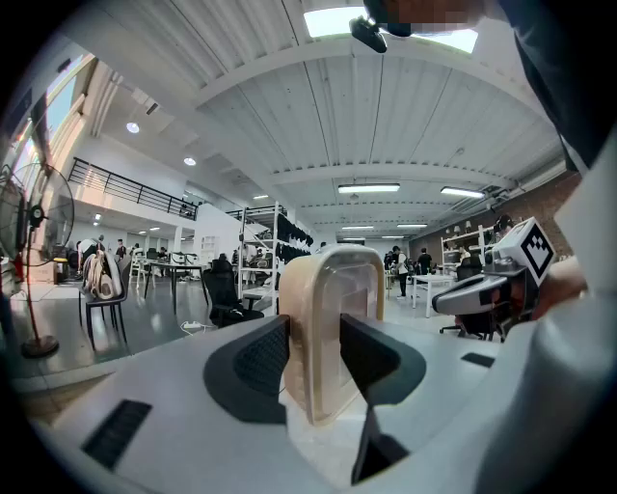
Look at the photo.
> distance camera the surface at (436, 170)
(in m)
Somewhere near 2.192 m.
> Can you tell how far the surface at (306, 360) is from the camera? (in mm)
Close to 88 mm.
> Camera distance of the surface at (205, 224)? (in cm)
Approximately 571.3 cm.
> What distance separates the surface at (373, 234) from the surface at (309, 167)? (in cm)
They're about 395.5 cm apart.
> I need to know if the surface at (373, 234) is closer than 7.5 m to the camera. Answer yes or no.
yes
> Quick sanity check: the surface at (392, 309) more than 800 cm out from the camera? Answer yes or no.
no
